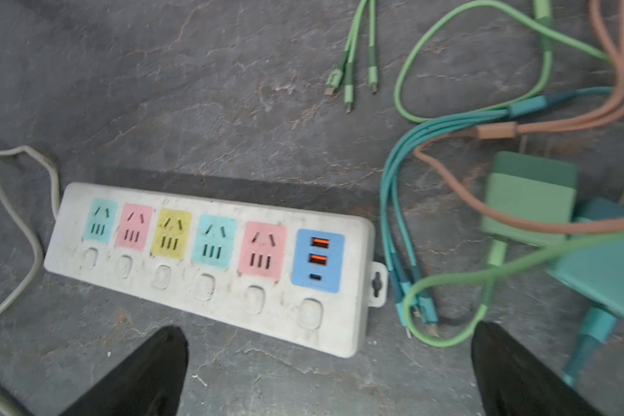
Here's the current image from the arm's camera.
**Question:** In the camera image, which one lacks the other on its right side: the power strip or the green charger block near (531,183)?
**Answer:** The green charger block.

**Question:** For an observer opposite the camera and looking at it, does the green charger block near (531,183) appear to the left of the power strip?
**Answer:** Yes.

